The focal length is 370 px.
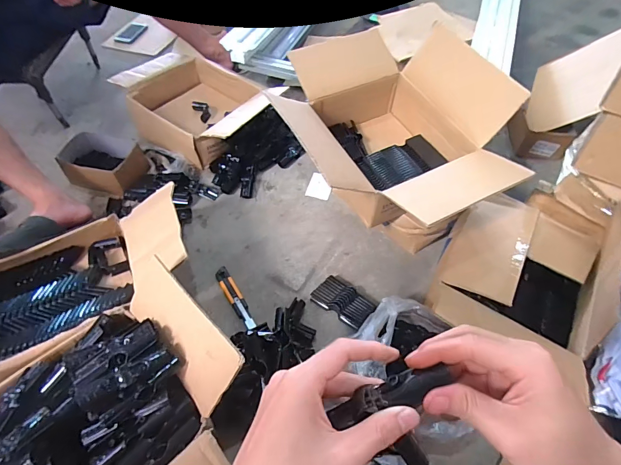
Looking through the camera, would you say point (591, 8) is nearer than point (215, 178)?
No

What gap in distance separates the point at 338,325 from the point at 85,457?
1.646 ft

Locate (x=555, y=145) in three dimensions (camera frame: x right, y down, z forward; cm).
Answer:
(72.8, -25.8, 109.8)

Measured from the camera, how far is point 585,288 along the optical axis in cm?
76.0

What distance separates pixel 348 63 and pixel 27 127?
1040mm

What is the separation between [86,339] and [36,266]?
0.31m

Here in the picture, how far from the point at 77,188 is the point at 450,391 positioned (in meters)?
1.12

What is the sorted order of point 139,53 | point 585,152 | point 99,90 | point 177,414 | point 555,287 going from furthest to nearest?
point 139,53 > point 99,90 > point 555,287 > point 585,152 > point 177,414

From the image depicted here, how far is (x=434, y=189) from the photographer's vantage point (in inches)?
28.49

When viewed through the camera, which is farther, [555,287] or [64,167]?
[64,167]

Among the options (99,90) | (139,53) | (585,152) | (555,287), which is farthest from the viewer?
(139,53)

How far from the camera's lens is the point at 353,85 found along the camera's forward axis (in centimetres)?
91.4

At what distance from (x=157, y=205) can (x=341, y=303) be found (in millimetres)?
463

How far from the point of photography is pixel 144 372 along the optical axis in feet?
1.88

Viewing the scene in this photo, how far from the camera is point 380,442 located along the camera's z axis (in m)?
0.25

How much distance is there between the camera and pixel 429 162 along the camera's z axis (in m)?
0.90

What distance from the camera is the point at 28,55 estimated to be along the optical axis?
105.4cm

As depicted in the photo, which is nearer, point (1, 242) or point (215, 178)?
point (1, 242)

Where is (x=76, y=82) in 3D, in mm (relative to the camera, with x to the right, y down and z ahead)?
(-861, -552, 1358)

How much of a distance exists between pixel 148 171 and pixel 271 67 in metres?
0.54

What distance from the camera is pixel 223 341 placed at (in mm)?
573

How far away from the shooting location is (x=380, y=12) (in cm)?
147.9

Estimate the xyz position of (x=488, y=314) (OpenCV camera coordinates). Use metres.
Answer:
(0.331, 0.153, 0.689)
